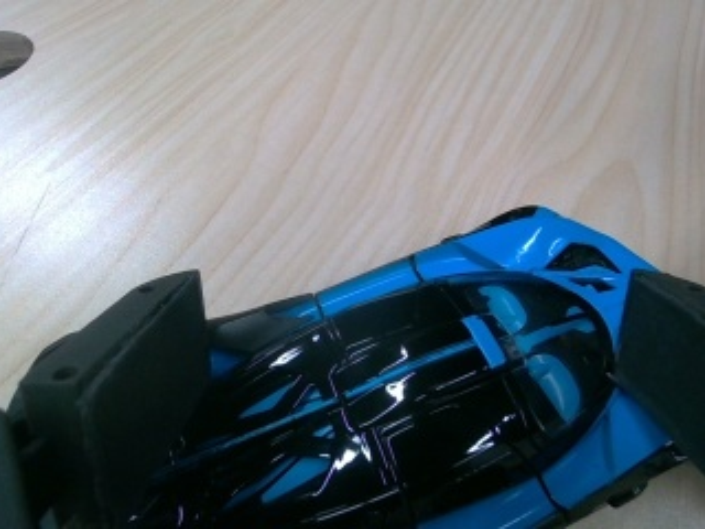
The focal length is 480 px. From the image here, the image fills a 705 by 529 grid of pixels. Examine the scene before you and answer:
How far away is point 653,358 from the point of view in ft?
0.256

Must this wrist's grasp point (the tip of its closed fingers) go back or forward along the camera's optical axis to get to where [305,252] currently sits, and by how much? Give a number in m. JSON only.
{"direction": "forward", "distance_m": 0.039}

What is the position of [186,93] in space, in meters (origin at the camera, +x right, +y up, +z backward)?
(-0.071, 0.073, -0.205)

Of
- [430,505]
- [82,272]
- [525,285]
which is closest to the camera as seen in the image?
[430,505]

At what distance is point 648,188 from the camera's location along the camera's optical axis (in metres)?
0.164

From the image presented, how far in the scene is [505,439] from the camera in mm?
86

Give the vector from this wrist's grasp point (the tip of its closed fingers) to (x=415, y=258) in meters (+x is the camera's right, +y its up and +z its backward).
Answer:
(0.003, 0.009, -0.005)

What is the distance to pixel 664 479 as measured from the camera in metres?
0.110

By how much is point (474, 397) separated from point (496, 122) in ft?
0.434

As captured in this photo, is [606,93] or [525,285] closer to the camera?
[525,285]

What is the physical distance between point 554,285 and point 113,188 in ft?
0.491

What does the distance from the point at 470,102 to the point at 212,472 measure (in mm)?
171

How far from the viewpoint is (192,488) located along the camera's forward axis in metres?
0.075

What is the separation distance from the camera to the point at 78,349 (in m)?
0.064

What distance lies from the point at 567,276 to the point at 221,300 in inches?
3.77

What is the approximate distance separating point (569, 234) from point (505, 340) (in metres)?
0.043

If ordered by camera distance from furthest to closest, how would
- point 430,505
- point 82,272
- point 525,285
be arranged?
point 82,272 > point 525,285 > point 430,505

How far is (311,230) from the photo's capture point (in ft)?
0.518

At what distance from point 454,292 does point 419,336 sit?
0.64 inches

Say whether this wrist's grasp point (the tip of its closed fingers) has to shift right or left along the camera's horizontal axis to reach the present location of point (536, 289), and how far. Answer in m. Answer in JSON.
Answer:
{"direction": "right", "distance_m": 0.030}

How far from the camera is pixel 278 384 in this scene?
9.3cm

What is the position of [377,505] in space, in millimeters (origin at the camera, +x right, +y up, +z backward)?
(4, -41, -81)

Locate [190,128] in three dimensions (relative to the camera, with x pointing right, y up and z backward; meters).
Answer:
(-0.064, 0.054, -0.191)

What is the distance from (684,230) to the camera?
0.152 m

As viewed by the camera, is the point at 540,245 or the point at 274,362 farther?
the point at 540,245

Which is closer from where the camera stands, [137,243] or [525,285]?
[525,285]

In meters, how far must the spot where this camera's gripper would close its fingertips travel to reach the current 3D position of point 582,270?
0.045
